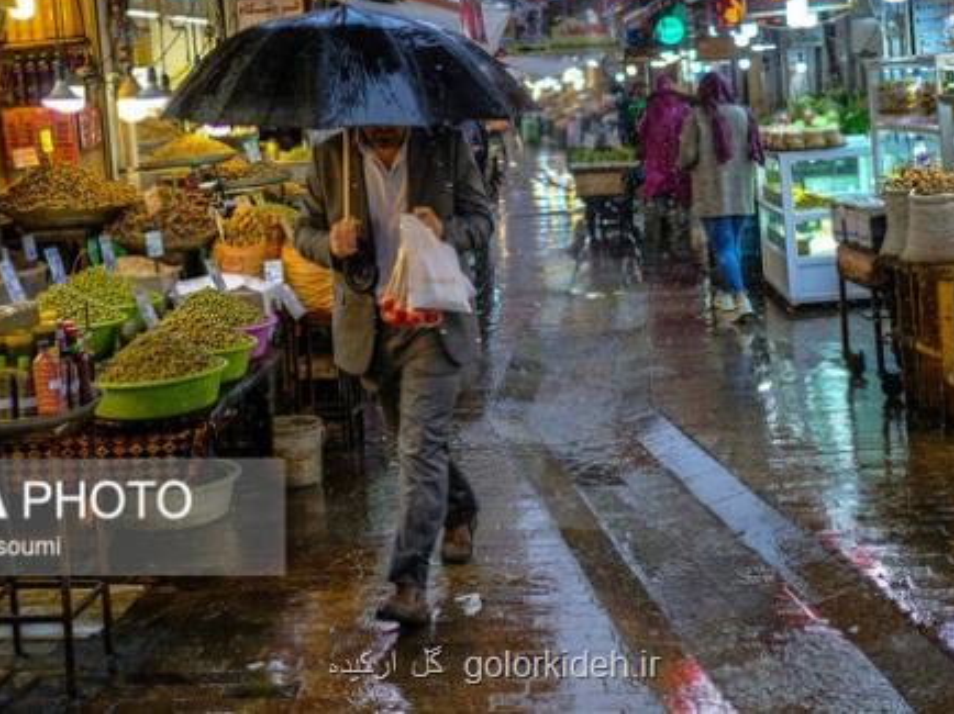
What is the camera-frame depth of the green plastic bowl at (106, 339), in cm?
702.3
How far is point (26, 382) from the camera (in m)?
5.75
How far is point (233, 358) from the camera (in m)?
6.91
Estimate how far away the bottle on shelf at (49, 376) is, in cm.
573.8
